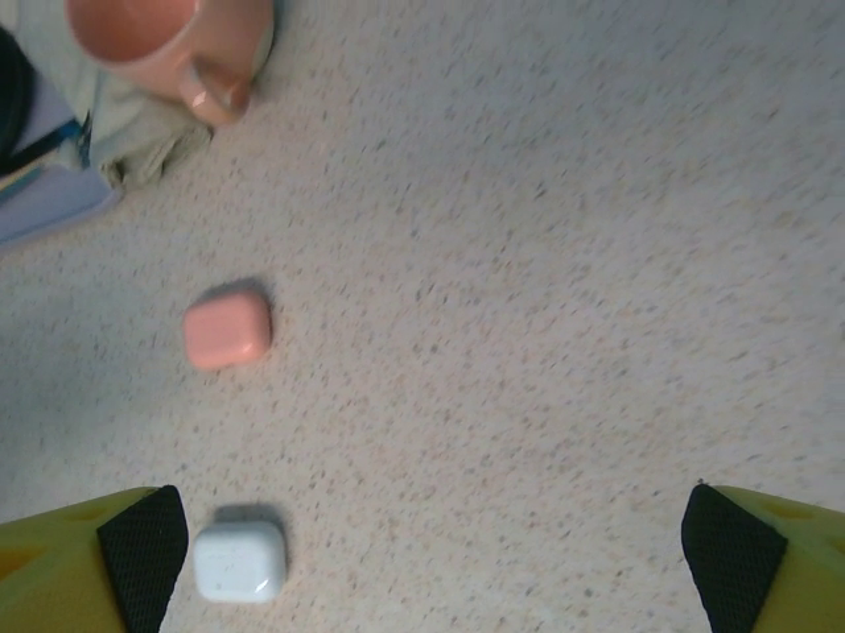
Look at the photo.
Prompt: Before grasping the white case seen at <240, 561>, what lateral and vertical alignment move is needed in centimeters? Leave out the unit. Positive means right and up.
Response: [-10.7, -18.1]

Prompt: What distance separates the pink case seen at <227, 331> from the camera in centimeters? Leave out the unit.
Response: 31.1

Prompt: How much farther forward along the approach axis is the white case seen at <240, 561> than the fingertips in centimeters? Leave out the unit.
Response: 13.5

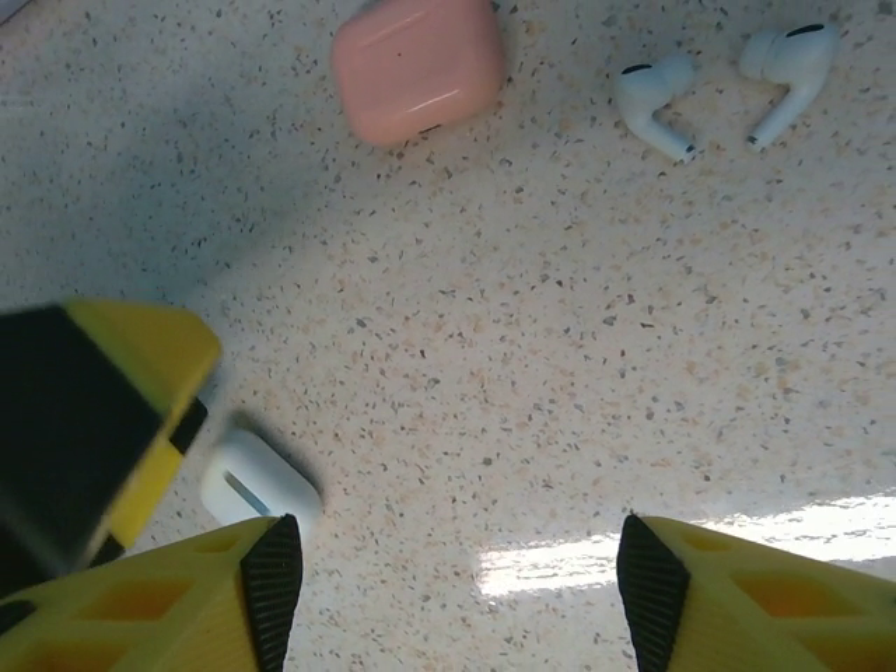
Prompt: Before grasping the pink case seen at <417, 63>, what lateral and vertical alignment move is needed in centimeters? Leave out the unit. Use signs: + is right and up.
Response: [-1.2, 7.5]

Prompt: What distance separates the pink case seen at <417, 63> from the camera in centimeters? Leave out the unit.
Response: 17.6

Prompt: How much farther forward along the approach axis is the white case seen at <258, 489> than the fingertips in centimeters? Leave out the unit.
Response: 12.3

